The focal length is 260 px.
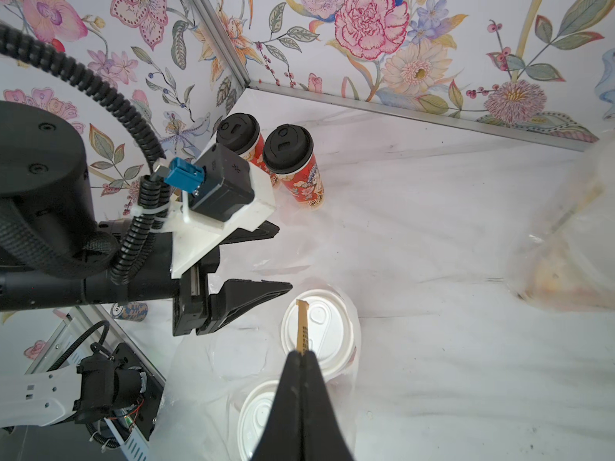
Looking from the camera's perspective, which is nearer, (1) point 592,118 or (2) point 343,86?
(1) point 592,118

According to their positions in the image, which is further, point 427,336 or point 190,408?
point 190,408

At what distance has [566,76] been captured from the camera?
426 mm

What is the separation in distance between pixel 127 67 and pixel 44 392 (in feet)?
2.034

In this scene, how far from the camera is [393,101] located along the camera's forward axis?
628 millimetres

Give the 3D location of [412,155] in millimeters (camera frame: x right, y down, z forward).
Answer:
(220, -150, 546)

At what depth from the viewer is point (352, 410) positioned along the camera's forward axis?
0.414 m

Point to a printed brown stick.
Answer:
(301, 328)

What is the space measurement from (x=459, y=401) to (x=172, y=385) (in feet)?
1.653

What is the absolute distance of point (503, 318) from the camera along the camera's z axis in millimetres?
403

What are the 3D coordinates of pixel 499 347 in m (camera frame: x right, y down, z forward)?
(0.280, 0.160, 0.392)

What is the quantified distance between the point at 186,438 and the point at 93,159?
0.599 m

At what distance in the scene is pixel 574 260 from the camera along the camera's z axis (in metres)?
0.277

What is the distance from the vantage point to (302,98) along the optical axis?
720 mm

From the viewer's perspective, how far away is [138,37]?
1.903 ft

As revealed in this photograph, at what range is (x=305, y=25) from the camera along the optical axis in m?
0.577

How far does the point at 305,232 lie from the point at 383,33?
0.406m

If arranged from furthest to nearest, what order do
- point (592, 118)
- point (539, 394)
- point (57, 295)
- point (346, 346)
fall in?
point (592, 118), point (539, 394), point (346, 346), point (57, 295)
